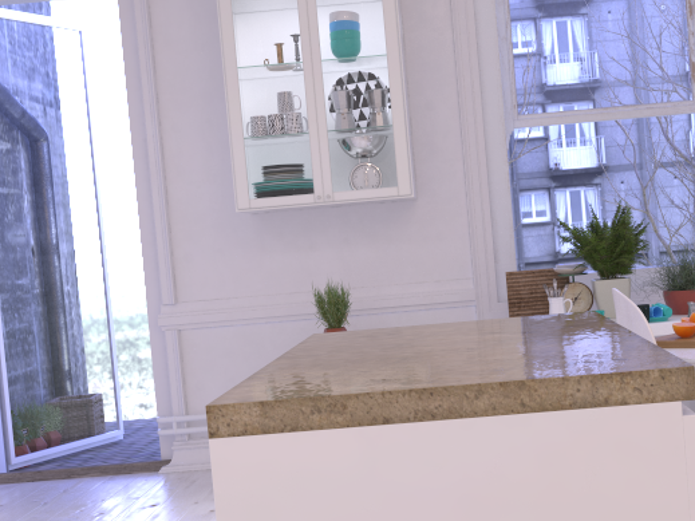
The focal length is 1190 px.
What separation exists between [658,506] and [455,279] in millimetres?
4279

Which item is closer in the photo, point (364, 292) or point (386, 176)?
point (386, 176)

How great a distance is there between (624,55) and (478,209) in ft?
3.51

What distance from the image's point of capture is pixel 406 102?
548 centimetres

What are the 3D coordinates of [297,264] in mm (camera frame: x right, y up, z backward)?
(-241, -21, -5893)

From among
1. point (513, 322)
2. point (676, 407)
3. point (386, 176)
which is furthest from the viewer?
point (386, 176)

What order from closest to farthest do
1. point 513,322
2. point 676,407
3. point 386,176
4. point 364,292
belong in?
point 676,407
point 513,322
point 386,176
point 364,292

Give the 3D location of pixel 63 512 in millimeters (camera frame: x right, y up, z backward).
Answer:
(-1216, -1084, -5184)

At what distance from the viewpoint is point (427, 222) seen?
229 inches

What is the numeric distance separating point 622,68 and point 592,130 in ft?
10.5

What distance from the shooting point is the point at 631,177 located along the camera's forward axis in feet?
29.6

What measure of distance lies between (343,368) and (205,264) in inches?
161

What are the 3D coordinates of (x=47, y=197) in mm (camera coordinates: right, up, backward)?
(-1640, 343, -6680)

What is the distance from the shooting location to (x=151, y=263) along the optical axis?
19.7 feet

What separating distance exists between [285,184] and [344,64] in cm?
61

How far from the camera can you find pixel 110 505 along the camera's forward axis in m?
5.23

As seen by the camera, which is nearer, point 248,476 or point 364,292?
point 248,476

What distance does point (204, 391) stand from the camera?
595cm

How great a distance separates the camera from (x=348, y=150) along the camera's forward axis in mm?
5457

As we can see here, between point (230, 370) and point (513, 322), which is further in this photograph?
point (230, 370)

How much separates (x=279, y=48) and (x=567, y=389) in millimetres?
4126

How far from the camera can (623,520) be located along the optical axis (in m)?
1.55

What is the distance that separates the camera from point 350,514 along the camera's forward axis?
159 cm
